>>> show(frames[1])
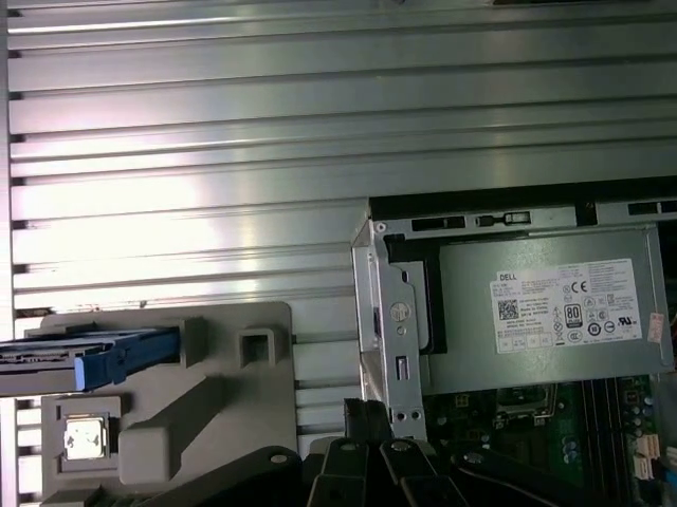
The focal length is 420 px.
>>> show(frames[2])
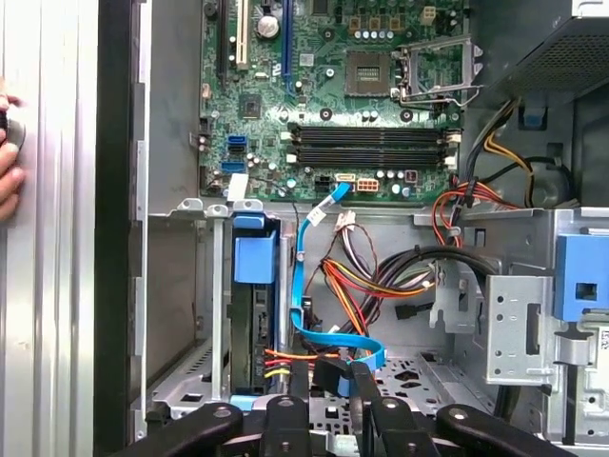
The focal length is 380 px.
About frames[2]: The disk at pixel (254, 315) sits 220 millimeters from the camera.
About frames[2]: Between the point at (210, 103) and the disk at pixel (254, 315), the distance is 225 millimeters.
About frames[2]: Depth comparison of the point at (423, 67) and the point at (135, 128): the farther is the point at (423, 67).
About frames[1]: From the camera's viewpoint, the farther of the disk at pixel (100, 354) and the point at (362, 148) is the point at (362, 148).
